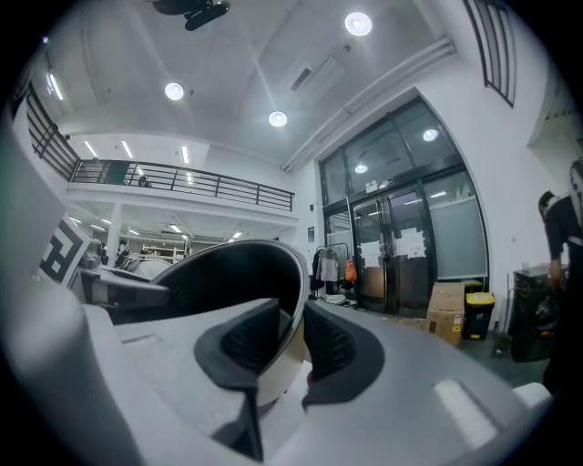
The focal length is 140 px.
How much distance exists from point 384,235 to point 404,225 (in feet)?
1.407

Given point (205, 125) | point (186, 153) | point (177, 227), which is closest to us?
point (205, 125)

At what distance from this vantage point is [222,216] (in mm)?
3441

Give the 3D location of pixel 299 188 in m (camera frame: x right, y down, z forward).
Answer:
(0.209, -1.585, 4.693)

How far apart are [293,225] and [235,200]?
6.549ft

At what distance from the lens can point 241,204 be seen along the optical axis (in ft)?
11.939

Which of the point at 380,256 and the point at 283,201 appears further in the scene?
the point at 283,201

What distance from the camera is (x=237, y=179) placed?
3887 millimetres

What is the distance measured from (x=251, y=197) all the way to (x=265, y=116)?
241.0 cm

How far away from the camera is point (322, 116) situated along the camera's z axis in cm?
301.7

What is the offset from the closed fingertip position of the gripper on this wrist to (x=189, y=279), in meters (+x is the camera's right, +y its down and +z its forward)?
(-0.178, 0.029, 0.097)

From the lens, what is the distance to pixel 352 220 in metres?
3.129

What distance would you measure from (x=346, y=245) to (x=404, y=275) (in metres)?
1.352

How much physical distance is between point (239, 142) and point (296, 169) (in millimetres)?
2257

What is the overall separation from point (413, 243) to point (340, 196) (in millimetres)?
2205

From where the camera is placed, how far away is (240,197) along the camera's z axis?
3.895 meters

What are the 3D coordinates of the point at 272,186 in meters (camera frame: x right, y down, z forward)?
(-0.710, -1.661, 4.598)

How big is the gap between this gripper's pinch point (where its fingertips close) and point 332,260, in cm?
326.1

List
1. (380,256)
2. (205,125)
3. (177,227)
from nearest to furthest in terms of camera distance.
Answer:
(380,256) → (205,125) → (177,227)

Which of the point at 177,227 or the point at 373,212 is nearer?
the point at 373,212

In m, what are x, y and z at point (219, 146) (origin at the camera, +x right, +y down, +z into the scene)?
(-2.413, -2.868, 3.775)

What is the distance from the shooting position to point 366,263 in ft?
9.035

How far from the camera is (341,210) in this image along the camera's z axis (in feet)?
11.546

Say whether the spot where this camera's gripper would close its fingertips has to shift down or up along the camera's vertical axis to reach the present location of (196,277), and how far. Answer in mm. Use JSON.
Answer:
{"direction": "down", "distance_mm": 25}

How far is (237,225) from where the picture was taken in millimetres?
4732

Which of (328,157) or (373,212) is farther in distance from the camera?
(328,157)

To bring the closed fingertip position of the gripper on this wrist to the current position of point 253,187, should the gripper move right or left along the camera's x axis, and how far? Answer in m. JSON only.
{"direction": "left", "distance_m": 1.265}
